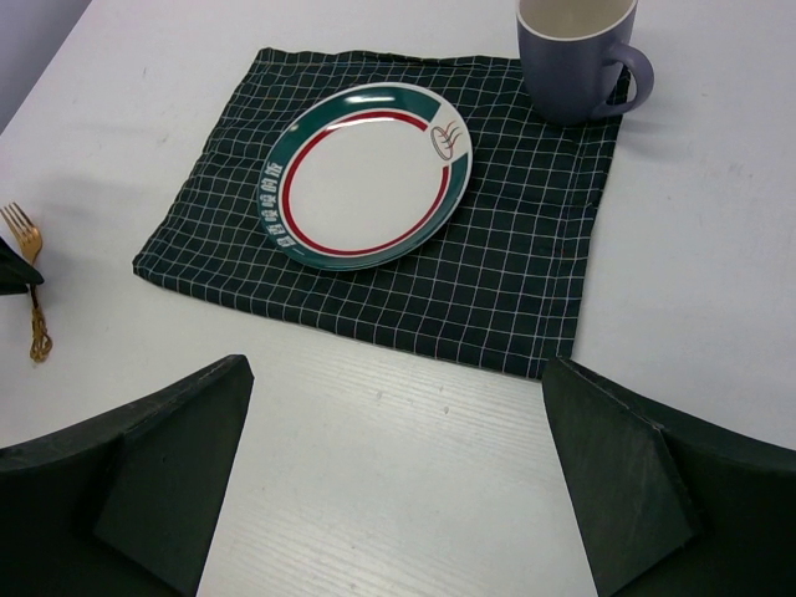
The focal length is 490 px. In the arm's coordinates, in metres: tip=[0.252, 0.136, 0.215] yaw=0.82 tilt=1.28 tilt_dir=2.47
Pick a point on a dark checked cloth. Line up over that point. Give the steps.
Dark checked cloth: at (488, 295)
Where the gripper would land: (480, 446)
Offset right in the image ≈ 0.014 m
Offset up in the image ≈ 0.112 m
Image right, in the arm's axes = (cos(yaw), sin(yaw)) = (cos(0.82), sin(0.82)) = (0.682, 0.731)
Image up, in the arm's axes = (-sin(yaw), cos(yaw)) = (-0.731, 0.682)
Move = offset right × image right + offset up × image up = 0.014 × (0.682, 0.731) + 0.112 × (-0.731, 0.682) = (-0.072, 0.087) m
Target = tip + move = (0.252, 0.136) + (-0.072, 0.087) = (0.180, 0.223) m
Distance to move = √((-0.072)² + 0.087²) = 0.113 m
Lined up already (within 0.02 m)? 0.113 ≥ 0.02, so no
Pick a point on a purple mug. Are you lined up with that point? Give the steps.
Purple mug: at (576, 50)
Where the gripper would land: (480, 446)
Offset right in the image ≈ 0.095 m
Offset up in the image ≈ 0.249 m
Image right, in the arm's axes = (cos(yaw), sin(yaw)) = (cos(0.82), sin(0.82)) = (0.682, 0.731)
Image up, in the arm's axes = (-sin(yaw), cos(yaw)) = (-0.731, 0.682)
Move = offset right × image right + offset up × image up = 0.095 × (0.682, 0.731) + 0.249 × (-0.731, 0.682) = (-0.117, 0.239) m
Target = tip + move = (0.252, 0.136) + (-0.117, 0.239) = (0.135, 0.375) m
Distance to move = √((-0.117)² + 0.239²) = 0.266 m
Lined up (within 0.02 m)? 0.266 ≥ 0.02, so no
